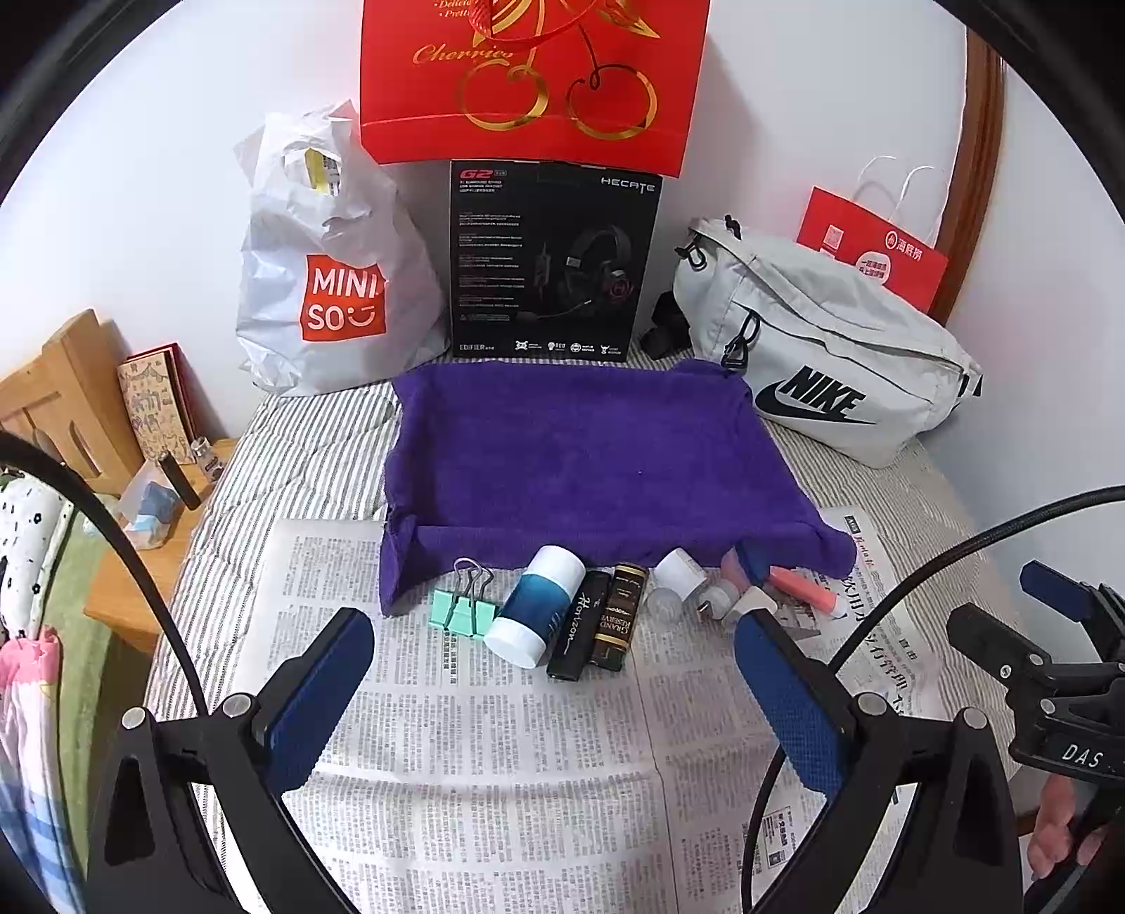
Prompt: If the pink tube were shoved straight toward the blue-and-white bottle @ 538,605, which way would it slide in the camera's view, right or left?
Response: left

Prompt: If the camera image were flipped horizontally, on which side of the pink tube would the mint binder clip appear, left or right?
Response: right

